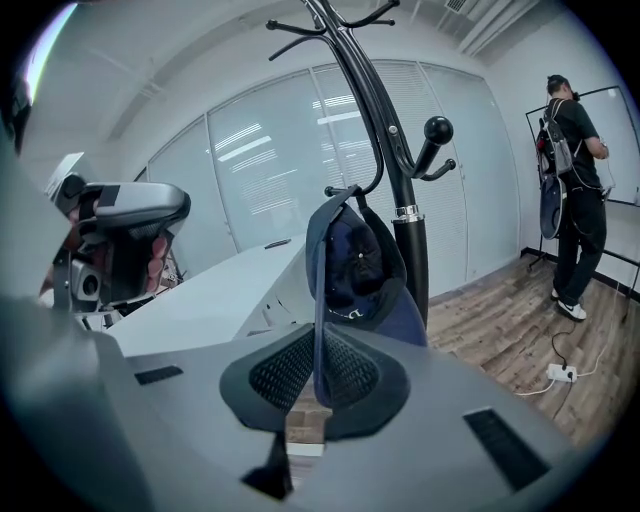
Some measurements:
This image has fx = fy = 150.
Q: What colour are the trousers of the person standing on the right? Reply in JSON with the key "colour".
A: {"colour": "black"}
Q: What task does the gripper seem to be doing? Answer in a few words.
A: handling a cap at a coat rack
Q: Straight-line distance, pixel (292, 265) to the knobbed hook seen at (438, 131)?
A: 437 millimeters.
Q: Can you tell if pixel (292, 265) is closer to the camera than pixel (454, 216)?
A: Yep.
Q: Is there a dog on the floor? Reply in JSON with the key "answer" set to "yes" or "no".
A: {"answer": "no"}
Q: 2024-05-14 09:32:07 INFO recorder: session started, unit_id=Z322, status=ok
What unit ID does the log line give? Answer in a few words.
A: Z322
